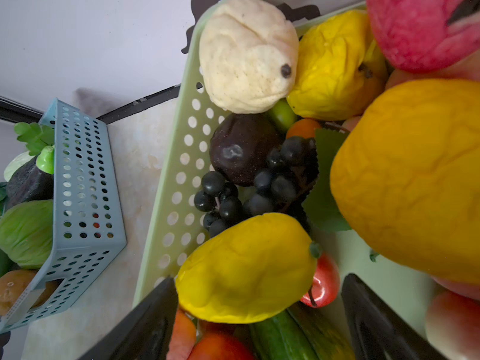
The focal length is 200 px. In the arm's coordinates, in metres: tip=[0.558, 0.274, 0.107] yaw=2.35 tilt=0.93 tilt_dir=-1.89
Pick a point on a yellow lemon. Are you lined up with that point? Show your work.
Yellow lemon: pixel (248, 273)
Spot straight below the gripper: (257, 286)
Error right in the picture ≈ 0.001 m
Error up in the picture ≈ 0.006 m
Picture right, in the arm's axes = (cos(yaw), sin(yaw)) = (cos(2.35), sin(2.35)) = (-0.703, 0.711)
Picture up, in the arm's axes = (-sin(yaw), cos(yaw)) = (-0.711, -0.703)
Move = error right * picture right + error up * picture up = 0.001 * (-0.703, 0.711) + 0.006 * (-0.711, -0.703) = (-0.005, -0.004) m
New position = tip + move = (0.558, 0.274) + (-0.005, -0.004) = (0.553, 0.270) m
Distance to move = sqrt((-0.005)^2 + (-0.004)^2) = 0.006 m
Lined up (within 0.02 m)? 0.006 < 0.02, so yes
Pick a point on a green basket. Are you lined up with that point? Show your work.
Green basket: pixel (406, 288)
Spot straight below the gripper: (257, 286)
Error right in the picture ≈ 0.062 m
Error up in the picture ≈ -0.007 m
Picture right, in the arm's axes = (cos(yaw), sin(yaw)) = (cos(2.35), sin(2.35)) = (-0.703, 0.711)
Picture up, in the arm's axes = (-sin(yaw), cos(yaw)) = (-0.711, -0.703)
Move = error right * picture right + error up * picture up = 0.062 * (-0.703, 0.711) + (-0.007) * (-0.711, -0.703) = (-0.039, 0.049) m
New position = tip + move = (0.558, 0.274) + (-0.039, 0.049) = (0.519, 0.323) m
Distance to move = sqrt((-0.039)^2 + 0.049^2) = 0.063 m
Lined up (within 0.02 m)? 0.063 >= 0.02, so no
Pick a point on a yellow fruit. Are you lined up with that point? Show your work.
Yellow fruit: pixel (442, 178)
Spot straight below the gripper: (257, 286)
Error right in the picture ≈ 0.073 m
Error up in the picture ≈ 0.035 m
Picture right, in the arm's axes = (cos(yaw), sin(yaw)) = (cos(2.35), sin(2.35)) = (-0.703, 0.711)
Picture up, in the arm's axes = (-sin(yaw), cos(yaw)) = (-0.711, -0.703)
Move = error right * picture right + error up * picture up = 0.073 * (-0.703, 0.711) + 0.035 * (-0.711, -0.703) = (-0.076, 0.027) m
New position = tip + move = (0.558, 0.274) + (-0.076, 0.027) = (0.482, 0.301) m
Distance to move = sqrt((-0.076)^2 + 0.027^2) = 0.081 m
Lined up (within 0.02 m)? 0.081 >= 0.02, so no
